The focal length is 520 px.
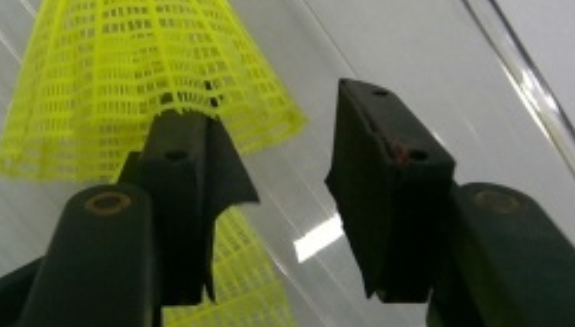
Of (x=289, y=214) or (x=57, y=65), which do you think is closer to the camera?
(x=57, y=65)

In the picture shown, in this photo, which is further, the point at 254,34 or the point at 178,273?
the point at 254,34

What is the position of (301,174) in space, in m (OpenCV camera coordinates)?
(0.004, 0.003, 0.152)

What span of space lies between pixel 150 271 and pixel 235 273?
82 millimetres

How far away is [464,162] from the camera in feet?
0.53

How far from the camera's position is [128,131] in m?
0.10

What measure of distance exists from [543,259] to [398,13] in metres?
0.10

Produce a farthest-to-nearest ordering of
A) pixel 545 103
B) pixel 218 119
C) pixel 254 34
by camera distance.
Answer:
pixel 545 103
pixel 254 34
pixel 218 119

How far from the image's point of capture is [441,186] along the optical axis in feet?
0.27

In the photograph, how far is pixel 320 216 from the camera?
15.5cm

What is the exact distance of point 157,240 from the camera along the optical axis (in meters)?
0.08

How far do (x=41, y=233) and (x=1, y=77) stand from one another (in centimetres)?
4.4

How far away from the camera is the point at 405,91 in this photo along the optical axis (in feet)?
0.51

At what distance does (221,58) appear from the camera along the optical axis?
0.334 ft

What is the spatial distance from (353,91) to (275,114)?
0.02 m

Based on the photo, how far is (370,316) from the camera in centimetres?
16.3

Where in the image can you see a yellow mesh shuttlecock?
[126,50]

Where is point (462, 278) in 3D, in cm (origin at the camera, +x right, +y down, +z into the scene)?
(2.5, 1.6, 7.6)
